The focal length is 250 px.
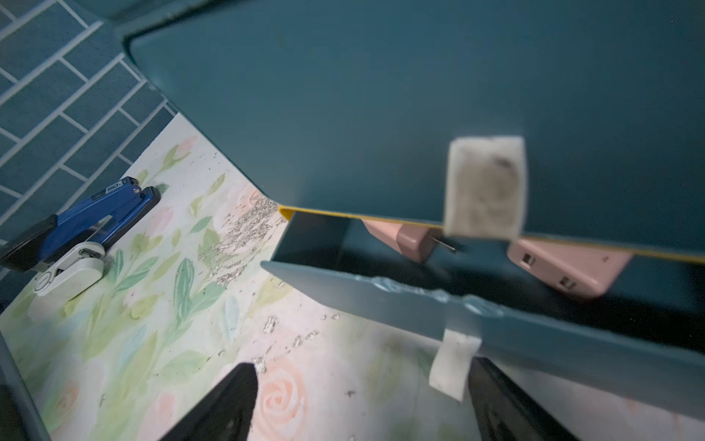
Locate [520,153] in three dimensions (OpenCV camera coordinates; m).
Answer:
(0.032, -0.013, 0.048)

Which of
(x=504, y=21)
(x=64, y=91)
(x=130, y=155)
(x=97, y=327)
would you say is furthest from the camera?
(x=130, y=155)

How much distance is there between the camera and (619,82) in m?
0.038

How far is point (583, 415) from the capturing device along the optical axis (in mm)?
108

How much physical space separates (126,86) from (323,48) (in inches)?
24.03

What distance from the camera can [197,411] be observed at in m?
0.068

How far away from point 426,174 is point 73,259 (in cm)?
41.1

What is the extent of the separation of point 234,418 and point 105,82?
0.596m

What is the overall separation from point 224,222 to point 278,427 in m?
0.183

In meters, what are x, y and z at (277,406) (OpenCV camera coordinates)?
(-0.048, 0.104, 0.154)

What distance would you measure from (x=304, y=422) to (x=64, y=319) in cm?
31.8

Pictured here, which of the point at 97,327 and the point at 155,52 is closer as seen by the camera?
the point at 155,52

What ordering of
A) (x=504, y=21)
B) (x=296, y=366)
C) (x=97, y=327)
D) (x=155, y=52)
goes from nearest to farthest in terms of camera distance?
(x=504, y=21)
(x=155, y=52)
(x=296, y=366)
(x=97, y=327)

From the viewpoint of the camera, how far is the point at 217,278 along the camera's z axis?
223 mm

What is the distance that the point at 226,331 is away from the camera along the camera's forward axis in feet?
0.634

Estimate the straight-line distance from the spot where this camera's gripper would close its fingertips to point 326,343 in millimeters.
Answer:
72

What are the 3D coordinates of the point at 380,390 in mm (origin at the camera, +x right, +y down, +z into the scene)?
(15, 86, 139)

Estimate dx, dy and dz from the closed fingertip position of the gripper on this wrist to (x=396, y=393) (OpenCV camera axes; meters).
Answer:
(0.022, 0.035, 0.041)

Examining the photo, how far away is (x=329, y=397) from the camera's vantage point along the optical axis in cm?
14.6

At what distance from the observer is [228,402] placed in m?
0.075

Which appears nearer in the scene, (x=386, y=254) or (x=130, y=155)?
(x=386, y=254)

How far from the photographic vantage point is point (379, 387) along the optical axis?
140 millimetres

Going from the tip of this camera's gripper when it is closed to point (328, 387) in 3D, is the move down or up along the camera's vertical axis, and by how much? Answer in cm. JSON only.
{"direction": "down", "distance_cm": 4.0}

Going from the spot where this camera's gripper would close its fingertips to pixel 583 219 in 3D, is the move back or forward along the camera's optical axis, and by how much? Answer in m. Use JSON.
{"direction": "back", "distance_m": 0.034}

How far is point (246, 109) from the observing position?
0.068 m

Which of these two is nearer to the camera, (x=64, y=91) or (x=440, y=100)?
(x=440, y=100)
